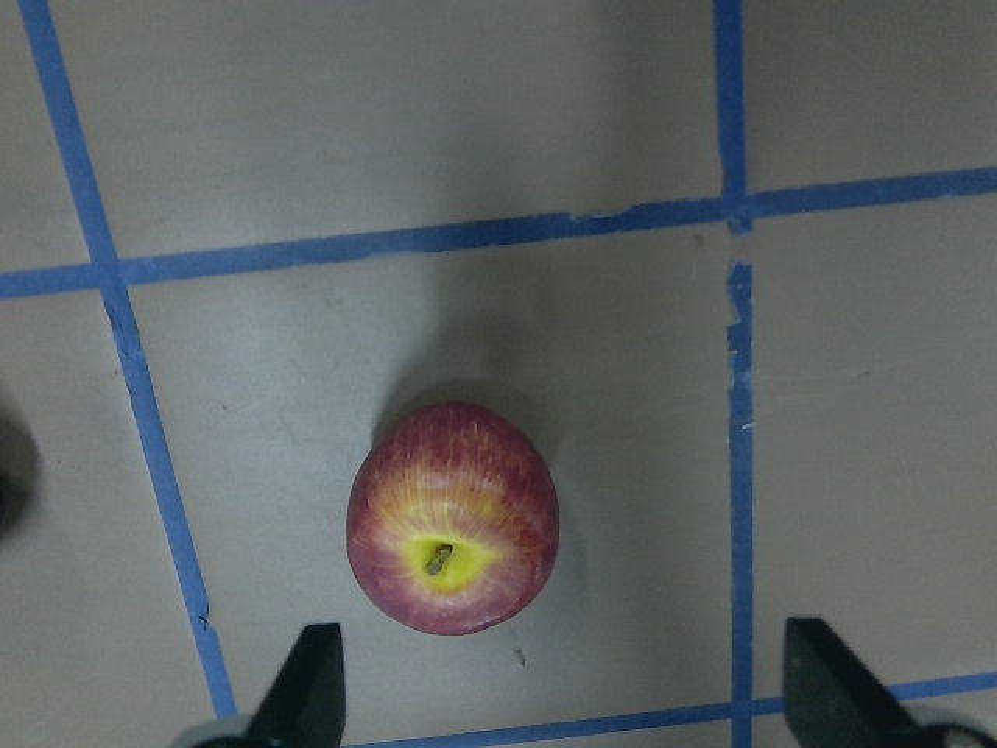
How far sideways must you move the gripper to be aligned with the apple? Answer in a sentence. I need to move sideways to line up with the apple, and the move is 31 millimetres left.
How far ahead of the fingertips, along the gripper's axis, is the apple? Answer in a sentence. Moving straight along its axis, the tool tip reaches the level of the apple after 85 millimetres.
